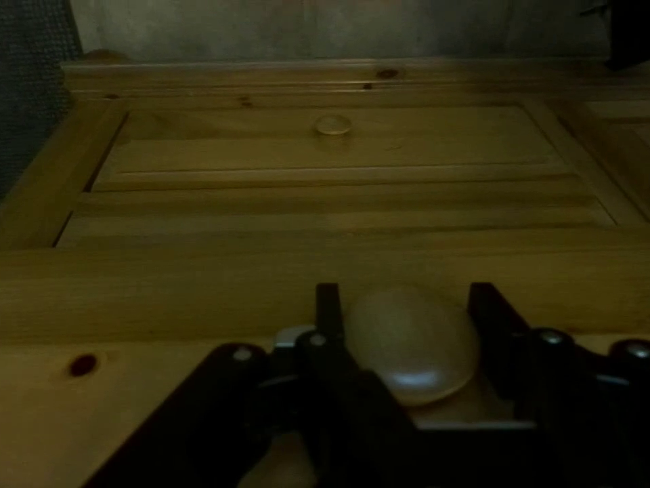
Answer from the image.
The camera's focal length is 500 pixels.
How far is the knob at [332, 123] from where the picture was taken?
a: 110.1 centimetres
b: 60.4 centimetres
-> b
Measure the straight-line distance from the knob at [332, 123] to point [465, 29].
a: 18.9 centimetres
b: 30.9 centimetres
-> b
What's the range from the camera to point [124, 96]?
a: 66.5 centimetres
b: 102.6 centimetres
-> a
